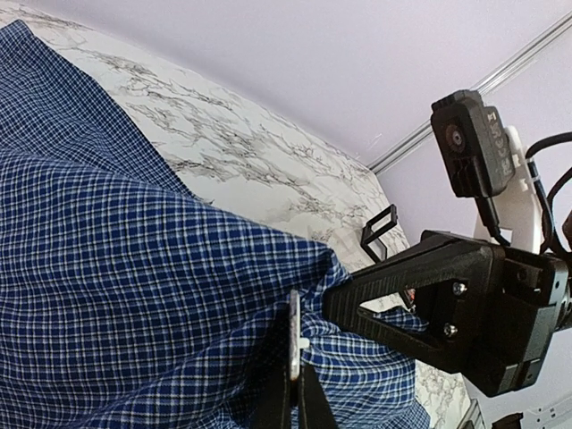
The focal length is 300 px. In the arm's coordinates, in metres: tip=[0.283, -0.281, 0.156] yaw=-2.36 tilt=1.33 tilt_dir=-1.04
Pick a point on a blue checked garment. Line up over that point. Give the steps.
Blue checked garment: at (144, 295)
Where the gripper would land: (149, 405)
Offset right in the picture ≈ -0.040 m
Offset up in the picture ≈ 0.043 m
Picture right, in the arm's axes = (cos(yaw), sin(yaw)) = (cos(-2.36), sin(-2.36)) = (-0.710, -0.704)
Picture up, in the arm's axes = (-sin(yaw), cos(yaw)) = (0.704, -0.710)
Move = offset right · picture right + offset up · picture up = -0.040 · (-0.710, -0.704) + 0.043 · (0.704, -0.710) = (0.059, -0.002) m
New position = tip + move = (0.283, -0.281) + (0.059, -0.002) = (0.342, -0.283) m
Distance to move = √(0.059² + (-0.002)²) = 0.059 m
Lined up already (within 0.02 m)? 0.059 ≥ 0.02, so no
